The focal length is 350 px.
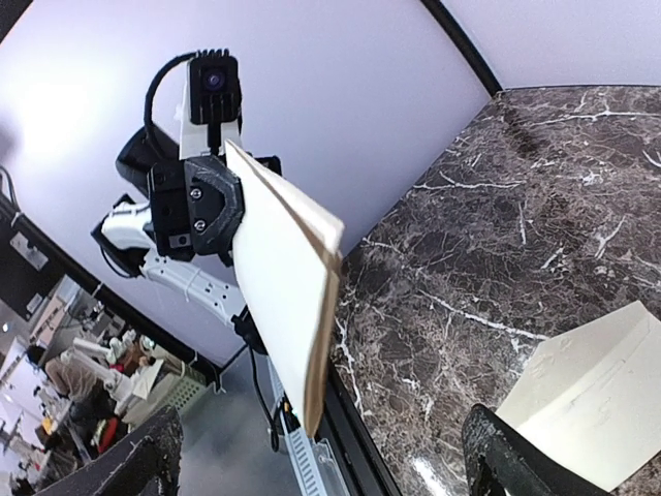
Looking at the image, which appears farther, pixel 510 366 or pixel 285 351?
pixel 510 366

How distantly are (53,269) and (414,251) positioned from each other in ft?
2.831

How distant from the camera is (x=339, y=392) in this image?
1.637 ft

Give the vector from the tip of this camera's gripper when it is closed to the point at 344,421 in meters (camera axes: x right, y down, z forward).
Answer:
(0.032, 0.186, 0.355)

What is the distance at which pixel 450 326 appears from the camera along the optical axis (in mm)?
434

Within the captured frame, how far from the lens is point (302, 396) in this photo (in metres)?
0.119

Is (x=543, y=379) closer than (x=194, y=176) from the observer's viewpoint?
No

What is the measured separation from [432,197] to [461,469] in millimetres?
502

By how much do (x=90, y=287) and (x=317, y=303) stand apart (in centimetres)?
76.6

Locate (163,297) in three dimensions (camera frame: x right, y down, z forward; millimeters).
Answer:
(-354, 109, 740)

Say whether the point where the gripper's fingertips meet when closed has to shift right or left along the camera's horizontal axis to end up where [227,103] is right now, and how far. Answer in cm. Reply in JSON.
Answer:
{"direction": "left", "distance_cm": 6.6}

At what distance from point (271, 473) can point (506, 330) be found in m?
0.395

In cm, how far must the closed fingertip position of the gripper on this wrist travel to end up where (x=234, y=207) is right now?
11.7

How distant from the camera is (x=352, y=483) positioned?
14.34 inches

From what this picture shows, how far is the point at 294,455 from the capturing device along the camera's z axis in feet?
1.507

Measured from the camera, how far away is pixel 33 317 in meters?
0.654

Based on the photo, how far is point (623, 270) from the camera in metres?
0.284

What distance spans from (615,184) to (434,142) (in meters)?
0.490

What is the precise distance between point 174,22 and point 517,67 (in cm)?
76.0

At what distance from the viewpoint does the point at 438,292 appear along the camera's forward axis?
1.609 ft

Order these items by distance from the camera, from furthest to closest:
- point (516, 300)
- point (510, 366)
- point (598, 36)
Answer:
point (598, 36) > point (516, 300) > point (510, 366)

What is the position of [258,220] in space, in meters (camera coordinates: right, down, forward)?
(-0.026, -0.012, 0.147)

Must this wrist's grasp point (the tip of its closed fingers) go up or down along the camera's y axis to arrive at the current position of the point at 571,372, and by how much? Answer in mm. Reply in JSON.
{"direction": "down", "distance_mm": 68}

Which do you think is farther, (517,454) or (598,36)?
(598,36)

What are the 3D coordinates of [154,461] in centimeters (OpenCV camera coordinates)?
(-4.4, 5.6, 7.4)

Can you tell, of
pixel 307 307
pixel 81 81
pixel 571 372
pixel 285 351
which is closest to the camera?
pixel 307 307

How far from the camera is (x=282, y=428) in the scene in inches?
20.56
